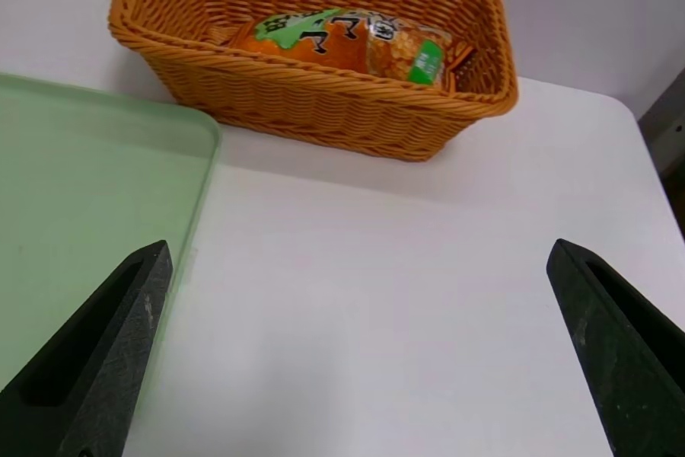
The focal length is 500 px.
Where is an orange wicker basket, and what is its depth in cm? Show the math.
Location: (296, 100)
Endpoints: (161, 80), (516, 80)
Apparent span = 516 - 161 = 355 px
Real span ≈ 26.4 cm
Depth = focal length · real span / apparent span = 500 · 26.4 / 355 = 37.2 cm
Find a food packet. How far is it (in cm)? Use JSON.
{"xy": [360, 40], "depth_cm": 37.5}
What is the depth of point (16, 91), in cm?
39.7
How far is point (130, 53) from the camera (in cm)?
44.8
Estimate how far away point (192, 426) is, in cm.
27.9
